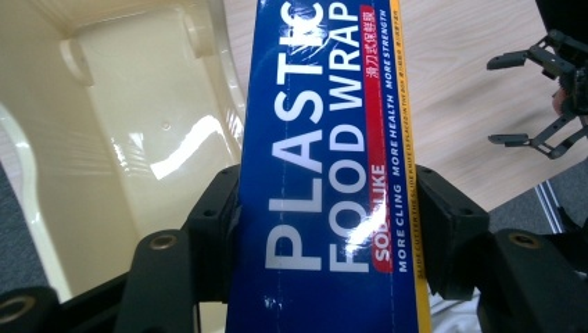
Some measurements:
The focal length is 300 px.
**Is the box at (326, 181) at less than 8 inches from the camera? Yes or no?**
yes

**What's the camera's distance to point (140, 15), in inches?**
14.4 inches

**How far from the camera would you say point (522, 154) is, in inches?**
18.9 inches

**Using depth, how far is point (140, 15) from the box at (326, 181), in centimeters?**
39.0 centimeters

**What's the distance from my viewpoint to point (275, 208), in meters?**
0.086 meters

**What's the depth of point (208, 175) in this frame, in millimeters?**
377 millimeters

